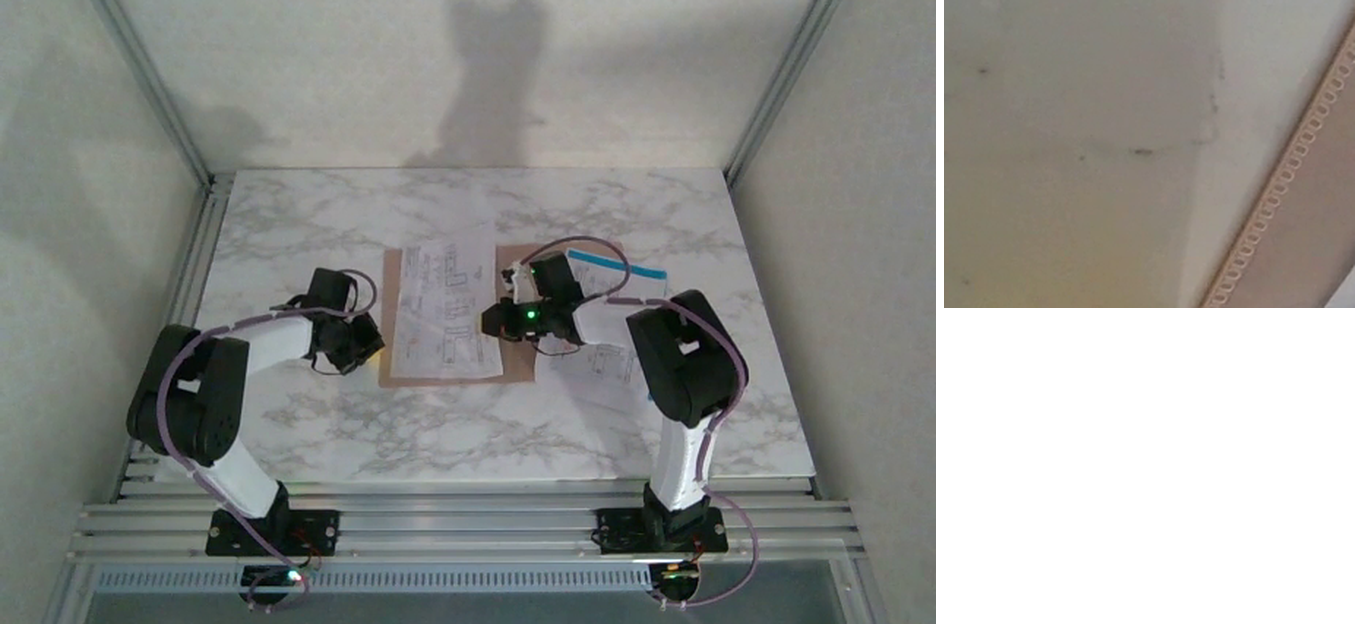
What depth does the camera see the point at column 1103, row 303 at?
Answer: About 8.4 cm.
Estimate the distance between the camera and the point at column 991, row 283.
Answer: Roughly 7.4 cm.
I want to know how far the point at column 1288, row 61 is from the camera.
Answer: 8.4 cm.
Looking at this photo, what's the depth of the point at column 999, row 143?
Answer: Around 6.9 cm.
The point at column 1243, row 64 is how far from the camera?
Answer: 8.1 cm from the camera.
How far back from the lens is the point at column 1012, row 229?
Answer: Somewhere near 7.3 cm.
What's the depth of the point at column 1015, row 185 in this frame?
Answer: It's roughly 7.2 cm from the lens.
